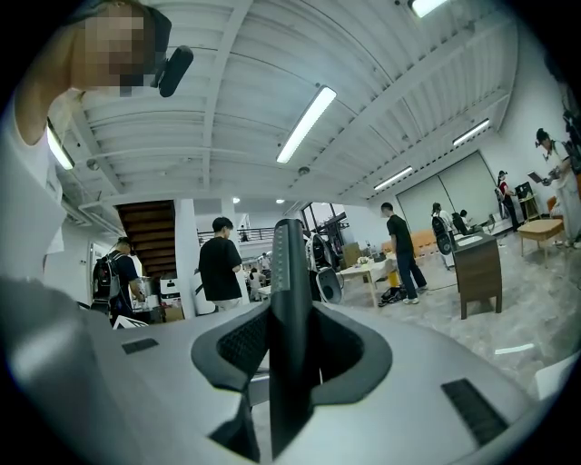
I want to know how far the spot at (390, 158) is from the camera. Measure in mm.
2740
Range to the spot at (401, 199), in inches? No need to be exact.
153
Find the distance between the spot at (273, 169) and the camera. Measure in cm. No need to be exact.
251
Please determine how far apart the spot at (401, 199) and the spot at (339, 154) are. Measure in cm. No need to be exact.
315
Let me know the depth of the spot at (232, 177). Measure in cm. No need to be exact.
240
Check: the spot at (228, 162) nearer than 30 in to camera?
No.
